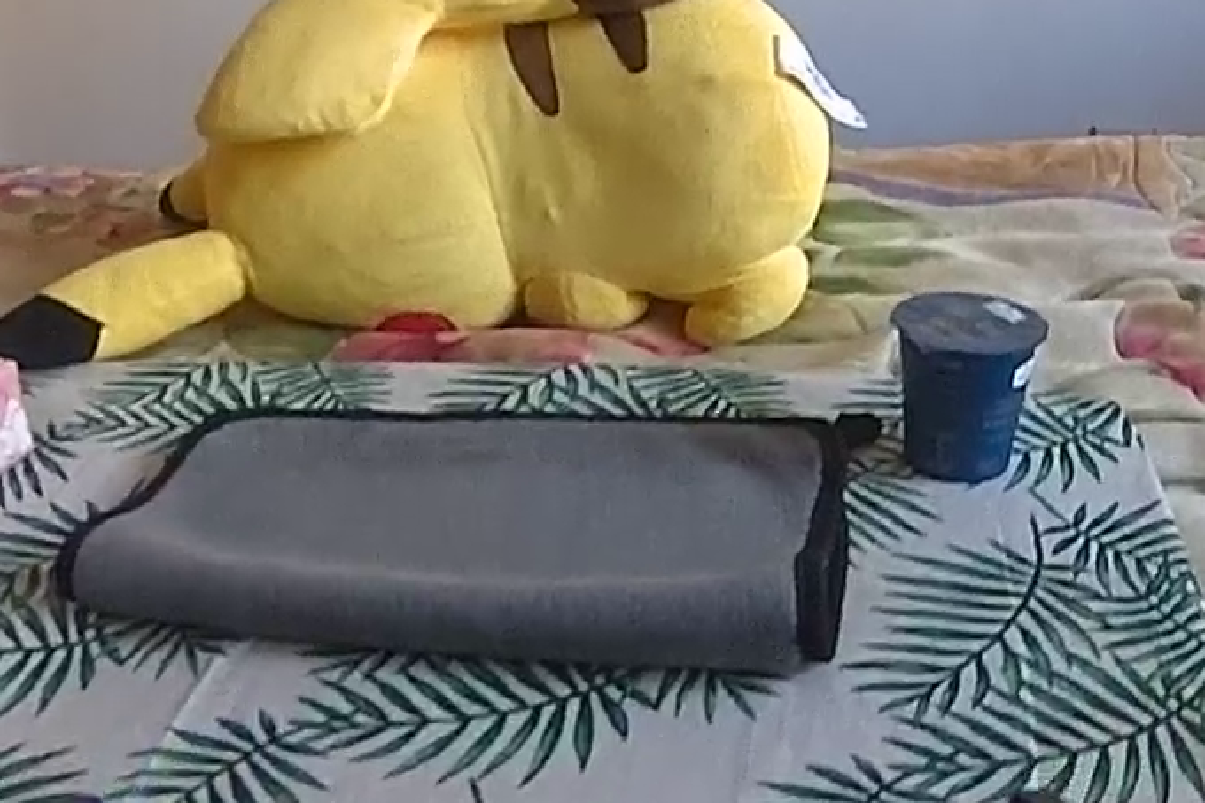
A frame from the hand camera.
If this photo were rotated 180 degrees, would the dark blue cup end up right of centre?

no

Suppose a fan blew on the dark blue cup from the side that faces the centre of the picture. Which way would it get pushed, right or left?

right

